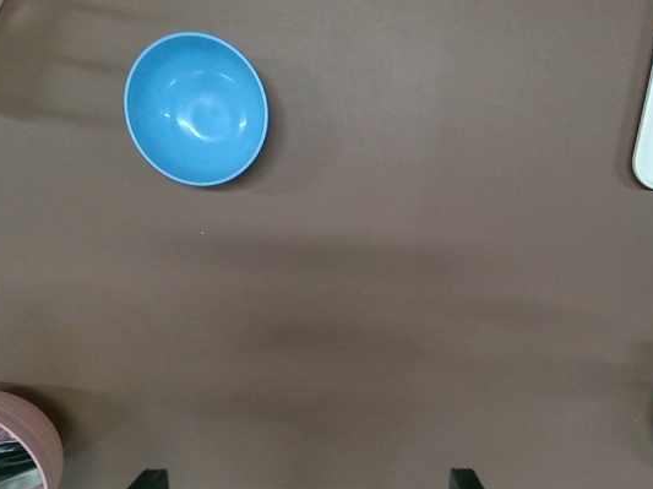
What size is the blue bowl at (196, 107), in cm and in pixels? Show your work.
Actual size ≈ 13.5 cm
Opposite edges: (196, 32), (196, 184)
Apparent size = 184 - 32 = 152 px
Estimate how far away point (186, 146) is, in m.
0.483
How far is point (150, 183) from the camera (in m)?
0.512
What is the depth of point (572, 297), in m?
0.548
